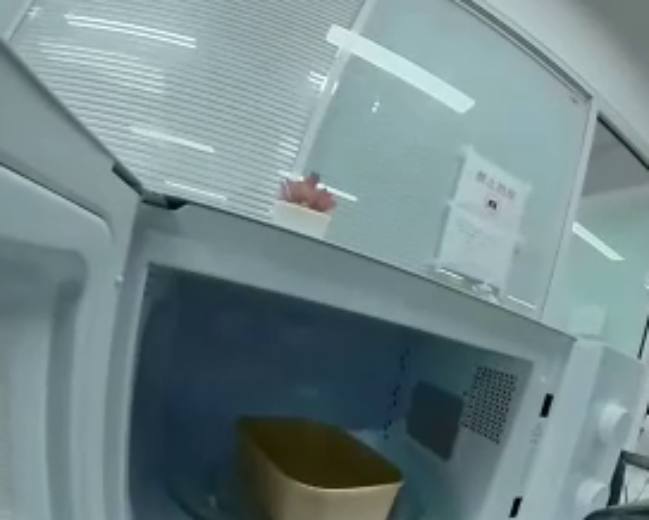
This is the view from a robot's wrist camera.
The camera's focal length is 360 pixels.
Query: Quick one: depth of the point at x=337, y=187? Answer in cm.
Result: Somewhere near 119.1 cm.
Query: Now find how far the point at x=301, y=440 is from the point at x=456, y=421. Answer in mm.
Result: About 162 mm.
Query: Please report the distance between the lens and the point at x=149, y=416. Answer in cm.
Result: 35.0 cm or so.
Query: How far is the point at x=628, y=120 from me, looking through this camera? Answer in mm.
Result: About 1558 mm from the camera.
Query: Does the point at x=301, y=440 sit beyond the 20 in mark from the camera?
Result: No
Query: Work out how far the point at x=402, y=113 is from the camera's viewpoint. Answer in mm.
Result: 1270 mm from the camera.
